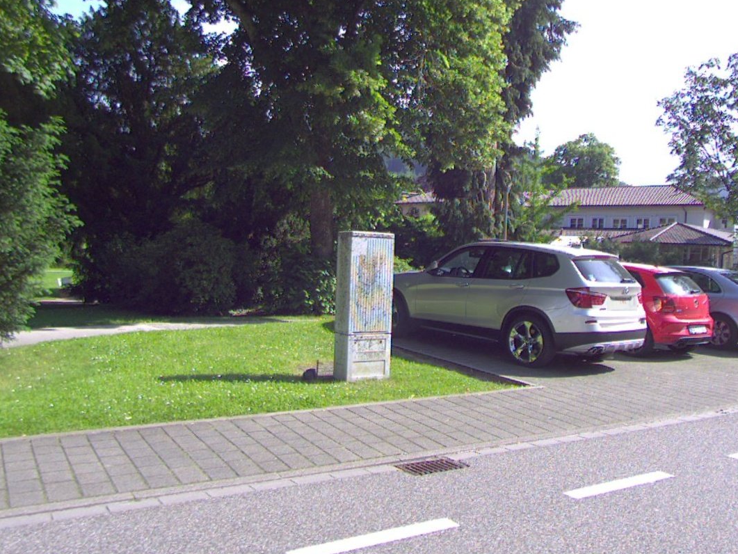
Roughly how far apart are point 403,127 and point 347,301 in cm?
1104

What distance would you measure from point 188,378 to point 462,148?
41.6ft

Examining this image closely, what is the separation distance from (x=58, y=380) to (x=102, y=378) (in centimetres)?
59

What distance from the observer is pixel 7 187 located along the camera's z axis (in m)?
8.22

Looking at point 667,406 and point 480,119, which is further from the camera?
point 480,119

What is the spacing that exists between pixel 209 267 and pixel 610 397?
12.7 meters

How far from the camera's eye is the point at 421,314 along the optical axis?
36.3ft

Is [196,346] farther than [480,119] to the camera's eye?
No

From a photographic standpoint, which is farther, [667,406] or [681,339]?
[681,339]

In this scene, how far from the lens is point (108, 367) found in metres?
7.92

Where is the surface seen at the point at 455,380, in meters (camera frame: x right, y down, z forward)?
(0.99, 1.13, 7.88)

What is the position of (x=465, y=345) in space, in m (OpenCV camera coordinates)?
(1.49, 1.02, 10.69)

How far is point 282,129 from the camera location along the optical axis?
17270 mm

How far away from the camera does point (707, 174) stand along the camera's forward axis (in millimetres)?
15132

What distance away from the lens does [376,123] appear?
53.1ft

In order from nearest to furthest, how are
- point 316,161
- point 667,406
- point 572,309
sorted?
point 667,406 < point 572,309 < point 316,161

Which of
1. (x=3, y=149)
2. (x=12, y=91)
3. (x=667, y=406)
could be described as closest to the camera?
(x=667, y=406)

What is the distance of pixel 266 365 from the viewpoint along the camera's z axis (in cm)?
832

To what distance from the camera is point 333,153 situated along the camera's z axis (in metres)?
20.3

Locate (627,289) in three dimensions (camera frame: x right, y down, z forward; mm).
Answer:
(3579, 172, 9615)

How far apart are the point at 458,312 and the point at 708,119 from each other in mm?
8375

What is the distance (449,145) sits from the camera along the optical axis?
18.6 metres

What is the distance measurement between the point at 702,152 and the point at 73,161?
63.3 ft
